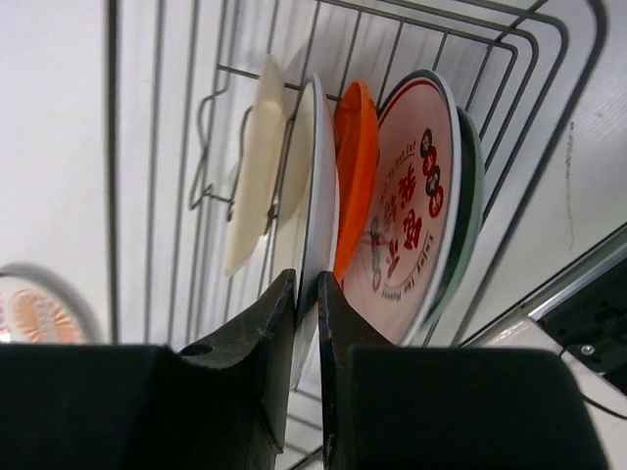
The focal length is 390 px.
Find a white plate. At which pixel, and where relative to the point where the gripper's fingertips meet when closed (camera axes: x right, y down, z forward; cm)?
(318,166), offset (0.5, -4.3, -0.6)

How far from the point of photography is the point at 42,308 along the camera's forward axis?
499mm

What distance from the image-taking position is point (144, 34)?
0.329 meters

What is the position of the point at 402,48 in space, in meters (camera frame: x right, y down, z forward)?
(0.059, -0.136, 0.282)

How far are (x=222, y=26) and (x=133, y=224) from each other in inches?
8.77

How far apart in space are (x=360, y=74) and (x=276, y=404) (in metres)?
0.264

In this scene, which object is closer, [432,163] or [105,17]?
[432,163]

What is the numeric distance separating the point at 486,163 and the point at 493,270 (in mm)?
94

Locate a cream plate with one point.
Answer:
[253,166]

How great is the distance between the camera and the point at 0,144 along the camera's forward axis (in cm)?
41.6

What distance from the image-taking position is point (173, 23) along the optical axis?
1.047ft

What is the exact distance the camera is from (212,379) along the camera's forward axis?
0.145 feet

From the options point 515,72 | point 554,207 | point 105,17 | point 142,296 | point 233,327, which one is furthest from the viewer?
point 142,296

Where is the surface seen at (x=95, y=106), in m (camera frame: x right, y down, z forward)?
(-0.219, -0.122, 0.368)

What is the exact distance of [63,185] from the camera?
1.361 feet

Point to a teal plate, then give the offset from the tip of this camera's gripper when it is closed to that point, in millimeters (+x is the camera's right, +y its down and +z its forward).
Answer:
(469,196), offset (62, -33, -4)

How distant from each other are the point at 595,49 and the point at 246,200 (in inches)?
10.03

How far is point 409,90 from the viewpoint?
0.212 meters

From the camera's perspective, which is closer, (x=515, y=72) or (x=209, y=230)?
(x=515, y=72)

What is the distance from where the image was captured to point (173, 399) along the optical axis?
1.57 inches

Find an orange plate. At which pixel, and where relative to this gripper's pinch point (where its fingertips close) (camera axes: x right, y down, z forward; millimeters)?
(355, 166), offset (23, -54, 56)
